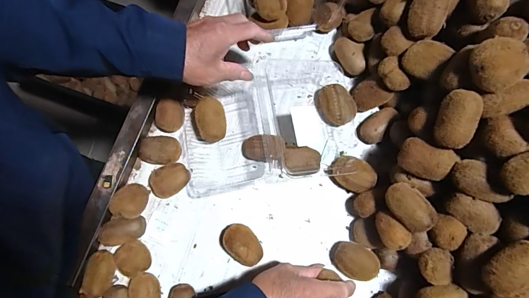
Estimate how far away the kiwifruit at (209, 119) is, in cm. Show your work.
Opposite edges: (209, 96), (209, 143)
Actual span ≈ 7.2 cm
Apparent span = 143 - 96 = 47 px
Focal length ≈ 320 px
Depth = focal length · actual span / apparent span = 320 · 7.2 / 47 = 49.0 cm
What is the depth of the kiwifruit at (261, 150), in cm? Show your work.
Opposite edges: (241, 147), (285, 148)
Actual span ≈ 6.7 cm
Apparent span = √((285 - 241)² + (148 - 147)²) = 44 px
Depth = focal length · actual span / apparent span = 320 · 6.7 / 44 = 48.7 cm
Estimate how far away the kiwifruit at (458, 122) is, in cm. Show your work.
Opposite edges: (467, 90), (448, 148)
Actual span ≈ 7.4 cm
Apparent span = √((467 - 448)² + (148 - 90)²) = 61 px
Depth = focal length · actual span / apparent span = 320 · 7.4 / 61 = 38.8 cm
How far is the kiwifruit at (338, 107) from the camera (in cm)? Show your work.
Opposite edges: (324, 85), (345, 124)
Actual span ≈ 7.0 cm
Apparent span = √((345 - 324)² + (124 - 85)²) = 44 px
Depth = focal length · actual span / apparent span = 320 · 7.0 / 44 = 50.9 cm
